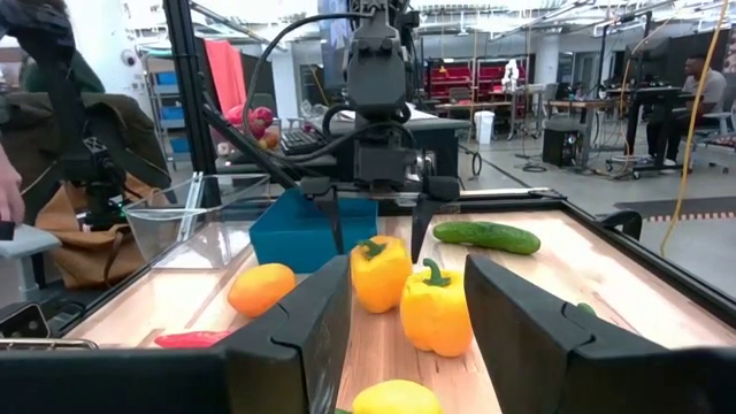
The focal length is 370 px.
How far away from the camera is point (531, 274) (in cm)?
51.2

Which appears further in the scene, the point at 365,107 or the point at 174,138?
the point at 174,138

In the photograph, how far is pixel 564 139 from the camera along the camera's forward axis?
4.349m

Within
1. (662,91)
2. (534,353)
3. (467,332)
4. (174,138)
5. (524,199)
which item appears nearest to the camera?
(534,353)

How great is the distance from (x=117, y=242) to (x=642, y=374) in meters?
1.268

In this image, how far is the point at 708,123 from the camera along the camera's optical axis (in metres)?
4.509

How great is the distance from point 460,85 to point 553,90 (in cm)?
120.0

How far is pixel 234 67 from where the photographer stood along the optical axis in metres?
2.242

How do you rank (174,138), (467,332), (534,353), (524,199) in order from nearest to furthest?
(534,353) < (467,332) < (524,199) < (174,138)

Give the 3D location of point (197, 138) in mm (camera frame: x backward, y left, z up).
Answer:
(-696, 330, 133)

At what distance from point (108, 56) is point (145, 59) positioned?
25.3 centimetres

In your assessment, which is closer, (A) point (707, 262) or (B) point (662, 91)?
(A) point (707, 262)

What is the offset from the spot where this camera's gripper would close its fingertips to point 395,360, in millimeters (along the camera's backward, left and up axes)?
(-250, -11, -127)

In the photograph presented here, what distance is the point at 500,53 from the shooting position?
474.1 centimetres

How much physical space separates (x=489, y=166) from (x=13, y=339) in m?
4.313

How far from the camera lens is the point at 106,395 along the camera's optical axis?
3.6 centimetres

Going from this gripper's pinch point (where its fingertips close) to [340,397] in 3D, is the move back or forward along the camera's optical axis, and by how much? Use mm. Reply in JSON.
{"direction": "forward", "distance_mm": 210}

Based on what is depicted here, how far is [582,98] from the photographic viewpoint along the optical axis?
4.475 m

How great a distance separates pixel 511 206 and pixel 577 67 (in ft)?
15.852

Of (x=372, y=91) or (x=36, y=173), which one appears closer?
(x=372, y=91)

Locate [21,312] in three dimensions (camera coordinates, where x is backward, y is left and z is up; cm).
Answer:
(-38.4, 36.6, -10.7)

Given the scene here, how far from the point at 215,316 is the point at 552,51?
17.472 ft

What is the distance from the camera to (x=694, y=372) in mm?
38

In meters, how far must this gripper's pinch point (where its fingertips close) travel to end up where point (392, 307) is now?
0.347

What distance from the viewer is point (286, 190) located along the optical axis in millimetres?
721

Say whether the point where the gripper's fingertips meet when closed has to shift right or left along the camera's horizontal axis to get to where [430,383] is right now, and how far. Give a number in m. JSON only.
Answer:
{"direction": "right", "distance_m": 0.040}

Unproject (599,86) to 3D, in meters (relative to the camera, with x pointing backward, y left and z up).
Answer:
(-4.140, -2.537, 1.374)
